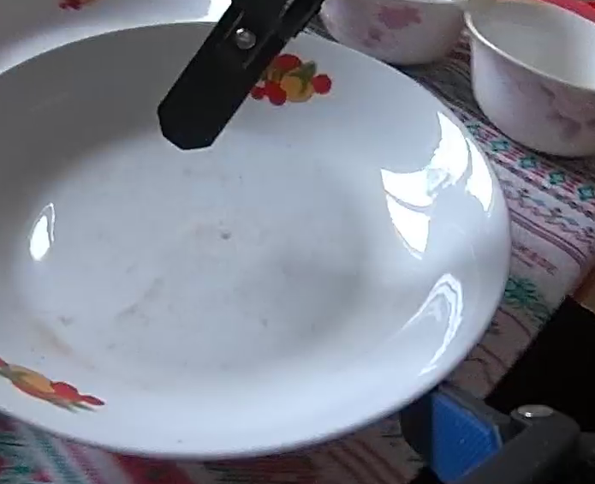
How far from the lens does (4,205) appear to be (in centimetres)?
18.3

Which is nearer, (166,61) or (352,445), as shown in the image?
(352,445)

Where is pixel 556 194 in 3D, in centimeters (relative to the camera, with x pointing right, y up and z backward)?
(13.1, 2.3, -30.3)

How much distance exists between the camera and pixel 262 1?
0.145 metres

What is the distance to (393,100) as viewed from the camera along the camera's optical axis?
20.9 centimetres

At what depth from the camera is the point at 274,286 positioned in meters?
0.186

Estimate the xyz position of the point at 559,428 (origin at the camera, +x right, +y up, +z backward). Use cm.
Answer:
(4.3, -3.0, -9.4)

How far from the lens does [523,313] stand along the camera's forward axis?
0.241m

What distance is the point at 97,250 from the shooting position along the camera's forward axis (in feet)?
0.612

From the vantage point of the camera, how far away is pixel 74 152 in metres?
0.205

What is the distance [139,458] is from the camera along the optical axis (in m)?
0.181

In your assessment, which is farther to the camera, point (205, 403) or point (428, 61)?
point (428, 61)

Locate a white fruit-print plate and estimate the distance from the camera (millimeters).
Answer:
(205,245), 193 millimeters

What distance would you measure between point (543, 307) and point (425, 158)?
0.303 feet

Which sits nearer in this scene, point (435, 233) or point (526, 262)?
point (435, 233)

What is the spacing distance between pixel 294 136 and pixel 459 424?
0.132m

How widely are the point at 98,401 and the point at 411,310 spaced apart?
0.279 feet

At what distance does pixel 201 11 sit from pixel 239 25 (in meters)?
0.239
